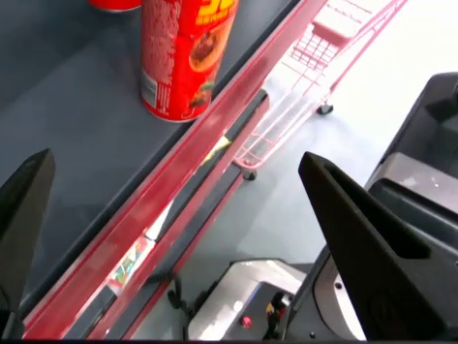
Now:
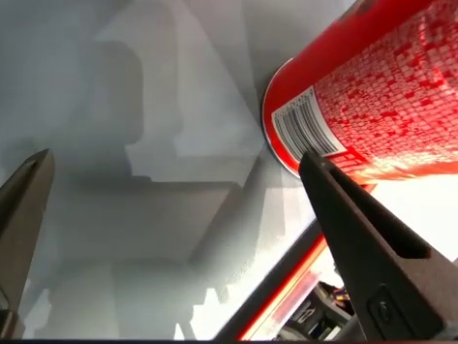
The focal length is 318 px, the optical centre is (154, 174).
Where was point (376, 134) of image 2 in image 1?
[170, 63]
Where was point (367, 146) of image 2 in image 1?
[171, 71]
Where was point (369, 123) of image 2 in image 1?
[167, 60]
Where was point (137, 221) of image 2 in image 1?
[85, 137]
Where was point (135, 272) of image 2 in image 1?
[84, 160]
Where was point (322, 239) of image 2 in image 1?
[184, 140]
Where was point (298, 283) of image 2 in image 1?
[173, 161]
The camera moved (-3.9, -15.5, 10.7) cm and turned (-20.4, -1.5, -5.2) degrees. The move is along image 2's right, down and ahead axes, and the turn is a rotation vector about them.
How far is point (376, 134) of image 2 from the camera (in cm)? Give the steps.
Match in image 1: (170, 63)
Lens distortion: small
Without the rotation = (170, 63) rotated by (20.4, 1.5, 5.2) degrees = (201, -87)
Shift in y = -87 − 134 = -221 px
Pixels from centre = -87 − 174 = -261 px
Depth = (focal length × move down − pixels from centre × move ahead) / shift = (318 × (-15.5) − (-261) × 10.7) / (-221) = (-4929 − (-2792.7)) / (-221) = -2136.3 / (-221) = 9.7 cm
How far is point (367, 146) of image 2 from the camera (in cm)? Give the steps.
Match in image 1: (171, 71)
Lens distortion: small
Without the rotation = (171, 71) rotated by (20.4, 1.5, 5.2) degrees = (201, -75)
Shift in y = -75 − 146 = -221 px
Pixels from centre = -75 − 174 = -249 px
Depth = (focal length × move down − pixels from centre × move ahead) / shift = (318 × (-15.5) − (-249) × 10.7) / (-221) = (-4929 − (-2664.3)) / (-221) = -2264.7 / (-221) = 10.2 cm
